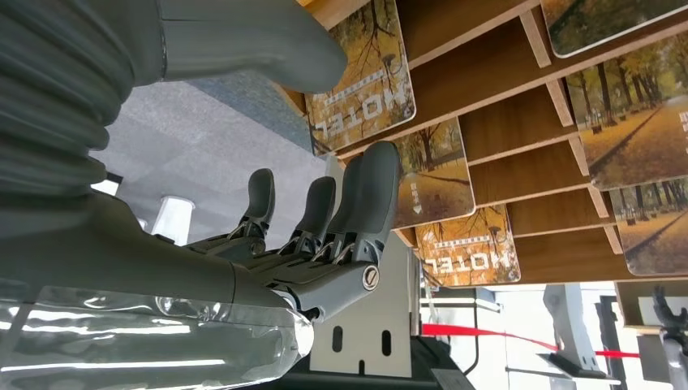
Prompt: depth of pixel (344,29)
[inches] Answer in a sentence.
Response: The distance between the lens and pixel (344,29) is 5.7 inches.

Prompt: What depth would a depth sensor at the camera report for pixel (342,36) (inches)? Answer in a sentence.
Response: Looking through the camera, pixel (342,36) is about 5.8 inches away.

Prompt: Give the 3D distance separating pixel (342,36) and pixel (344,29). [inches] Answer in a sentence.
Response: The distance from pixel (342,36) to pixel (344,29) is 0.1 inches.

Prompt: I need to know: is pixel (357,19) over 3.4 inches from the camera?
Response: Yes

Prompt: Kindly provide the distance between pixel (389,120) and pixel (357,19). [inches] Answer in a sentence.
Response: Going straight from pixel (389,120) to pixel (357,19) covers 1.7 inches.

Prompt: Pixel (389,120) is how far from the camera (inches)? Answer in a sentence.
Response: From the viewpoint of this photo, pixel (389,120) is 5.2 inches away.

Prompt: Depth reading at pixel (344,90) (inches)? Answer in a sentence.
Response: In this image, the depth of pixel (344,90) is roughly 5.8 inches.

